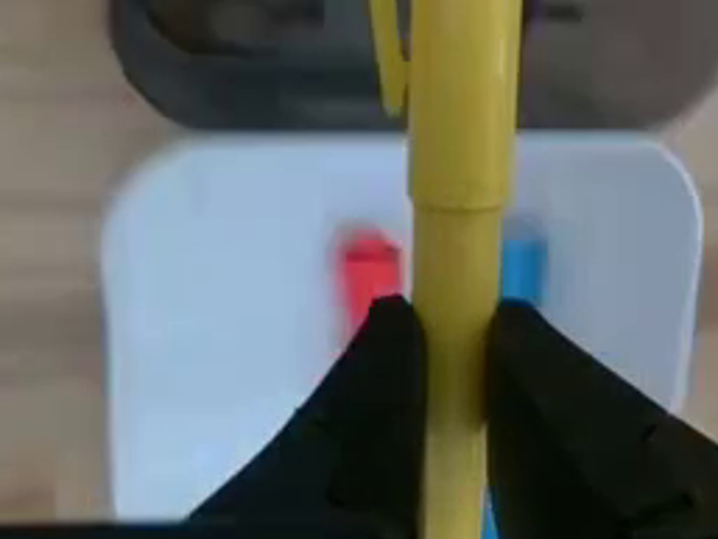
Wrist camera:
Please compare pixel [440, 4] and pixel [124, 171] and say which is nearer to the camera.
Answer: Pixel [440, 4]
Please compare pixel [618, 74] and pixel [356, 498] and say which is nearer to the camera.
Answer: Pixel [356, 498]
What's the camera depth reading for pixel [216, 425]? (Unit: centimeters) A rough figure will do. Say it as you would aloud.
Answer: Twenty-seven centimetres
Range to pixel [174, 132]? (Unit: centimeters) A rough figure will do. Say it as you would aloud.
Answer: Twenty-five centimetres
